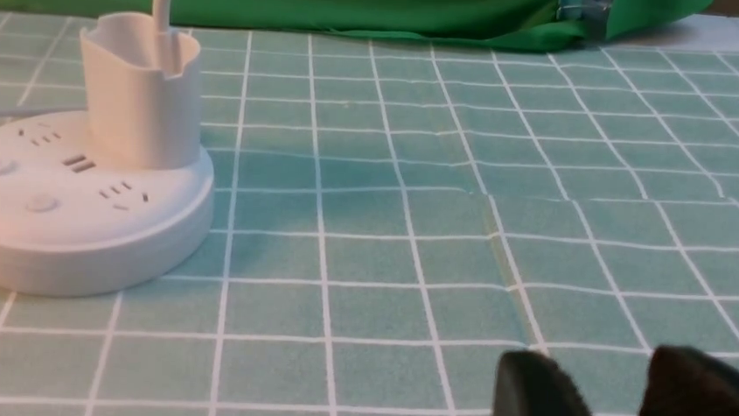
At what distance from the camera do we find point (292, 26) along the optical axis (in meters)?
0.627

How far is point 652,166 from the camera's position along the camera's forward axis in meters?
0.505

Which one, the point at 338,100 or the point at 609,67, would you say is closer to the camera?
the point at 338,100

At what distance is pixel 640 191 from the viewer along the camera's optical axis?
480mm

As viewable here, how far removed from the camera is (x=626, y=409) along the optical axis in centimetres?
33.7

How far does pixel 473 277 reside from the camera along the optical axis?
39.7cm

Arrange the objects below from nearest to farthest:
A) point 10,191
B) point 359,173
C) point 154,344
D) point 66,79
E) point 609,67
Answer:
point 154,344 < point 10,191 < point 359,173 < point 66,79 < point 609,67

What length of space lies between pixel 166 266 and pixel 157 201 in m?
0.031

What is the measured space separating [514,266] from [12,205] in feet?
0.799

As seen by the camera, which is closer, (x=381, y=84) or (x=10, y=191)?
(x=10, y=191)

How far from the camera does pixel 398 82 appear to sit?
0.569 metres

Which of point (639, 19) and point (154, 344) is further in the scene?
point (639, 19)

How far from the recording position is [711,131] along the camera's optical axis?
21.80 inches

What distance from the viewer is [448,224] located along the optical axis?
431mm

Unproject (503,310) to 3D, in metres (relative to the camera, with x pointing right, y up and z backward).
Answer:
(0.062, -0.048, -0.379)

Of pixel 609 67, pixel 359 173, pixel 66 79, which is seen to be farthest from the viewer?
pixel 609 67

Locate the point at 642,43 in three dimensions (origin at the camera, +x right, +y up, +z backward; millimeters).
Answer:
(222, 135, -674)

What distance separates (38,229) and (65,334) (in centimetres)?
4.8

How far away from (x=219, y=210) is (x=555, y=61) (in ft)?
1.073

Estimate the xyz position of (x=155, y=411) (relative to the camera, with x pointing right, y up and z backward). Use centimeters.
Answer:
(-8.4, -8.0, -30.6)

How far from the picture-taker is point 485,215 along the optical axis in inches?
17.42

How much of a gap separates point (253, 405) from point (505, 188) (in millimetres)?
216

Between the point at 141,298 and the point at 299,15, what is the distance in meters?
0.336
